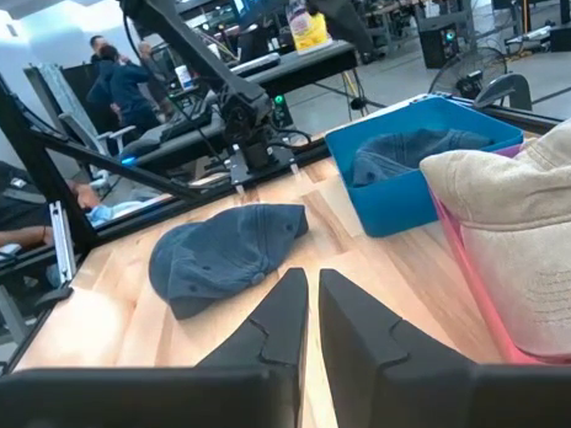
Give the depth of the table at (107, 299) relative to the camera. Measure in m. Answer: 0.544 m
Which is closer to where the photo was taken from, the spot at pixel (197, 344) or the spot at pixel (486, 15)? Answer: the spot at pixel (197, 344)
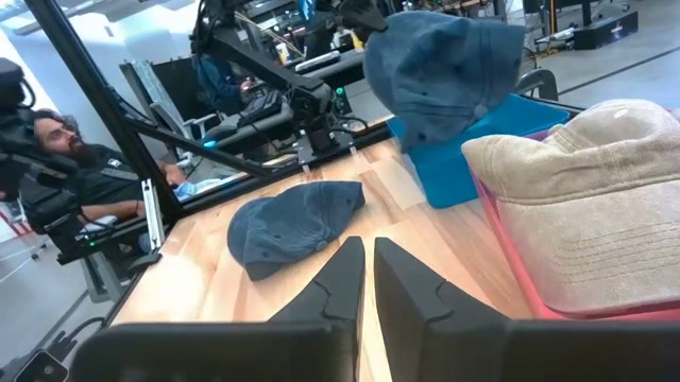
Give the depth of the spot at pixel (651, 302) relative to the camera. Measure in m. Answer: 0.171 m
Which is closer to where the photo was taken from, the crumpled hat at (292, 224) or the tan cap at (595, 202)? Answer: the tan cap
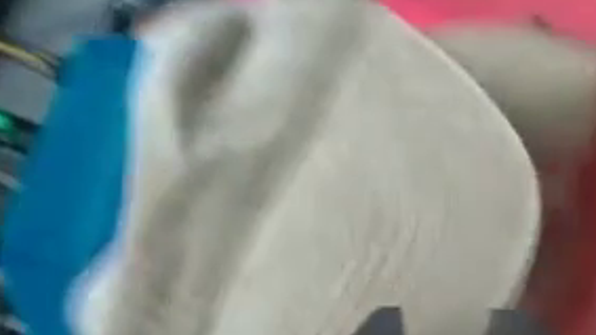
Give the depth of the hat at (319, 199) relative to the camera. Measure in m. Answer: 0.170 m
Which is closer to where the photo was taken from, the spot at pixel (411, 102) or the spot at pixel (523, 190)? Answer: the spot at pixel (523, 190)
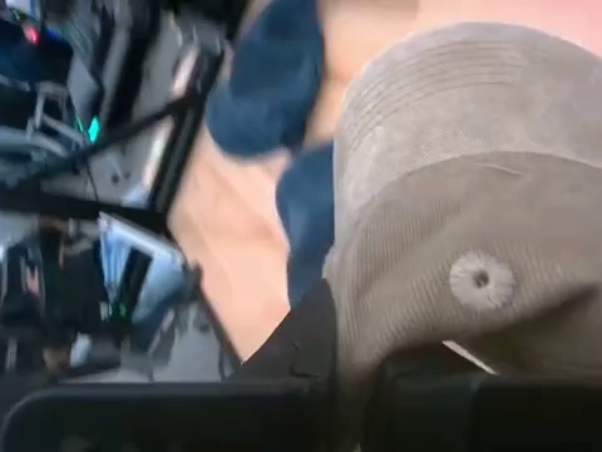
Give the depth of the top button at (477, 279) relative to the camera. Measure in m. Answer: 0.070 m
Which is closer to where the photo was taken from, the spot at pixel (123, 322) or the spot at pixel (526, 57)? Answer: the spot at pixel (526, 57)
